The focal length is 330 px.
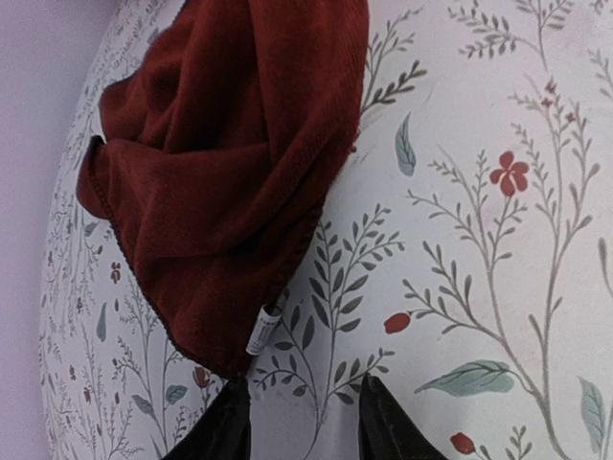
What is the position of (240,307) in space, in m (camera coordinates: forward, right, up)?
(0.126, -0.025, -0.033)

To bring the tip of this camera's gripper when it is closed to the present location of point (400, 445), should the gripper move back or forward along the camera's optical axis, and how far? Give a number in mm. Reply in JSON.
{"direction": "back", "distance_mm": 37}

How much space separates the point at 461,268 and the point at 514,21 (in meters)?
0.101

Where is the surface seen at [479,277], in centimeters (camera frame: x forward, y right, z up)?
(9.2, 5.5, -1.6)

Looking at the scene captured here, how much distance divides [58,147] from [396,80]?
17.82 inches

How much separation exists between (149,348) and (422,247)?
0.161m

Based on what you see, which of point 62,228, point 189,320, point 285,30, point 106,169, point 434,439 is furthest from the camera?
point 62,228

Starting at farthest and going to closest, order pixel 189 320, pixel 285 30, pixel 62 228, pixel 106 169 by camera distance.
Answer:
pixel 62 228, pixel 106 169, pixel 189 320, pixel 285 30

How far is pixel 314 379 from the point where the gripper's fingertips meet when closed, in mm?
23

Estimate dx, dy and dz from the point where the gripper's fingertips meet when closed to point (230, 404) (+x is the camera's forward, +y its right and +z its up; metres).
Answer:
(-0.020, -0.019, 0.006)

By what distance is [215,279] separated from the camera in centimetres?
12.8

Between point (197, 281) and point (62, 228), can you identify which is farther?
point (62, 228)

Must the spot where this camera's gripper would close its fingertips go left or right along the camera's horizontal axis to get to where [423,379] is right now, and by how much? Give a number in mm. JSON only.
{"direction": "right", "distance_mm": 39}

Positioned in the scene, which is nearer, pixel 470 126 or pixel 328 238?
pixel 470 126

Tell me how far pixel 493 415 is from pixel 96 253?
10.81 inches

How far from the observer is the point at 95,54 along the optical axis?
1.273 ft

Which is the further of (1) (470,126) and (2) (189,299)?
(2) (189,299)

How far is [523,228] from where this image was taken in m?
0.087

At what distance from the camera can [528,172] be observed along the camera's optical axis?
8.8 cm

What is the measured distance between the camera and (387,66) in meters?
0.122

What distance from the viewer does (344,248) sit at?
0.119 meters

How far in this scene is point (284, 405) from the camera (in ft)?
0.391

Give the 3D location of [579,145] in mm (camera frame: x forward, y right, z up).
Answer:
(79, 91, 26)

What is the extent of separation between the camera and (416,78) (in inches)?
4.50

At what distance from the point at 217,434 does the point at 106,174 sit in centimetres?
18.8

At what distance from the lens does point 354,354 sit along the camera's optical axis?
0.358ft

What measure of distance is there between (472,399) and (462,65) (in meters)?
0.119
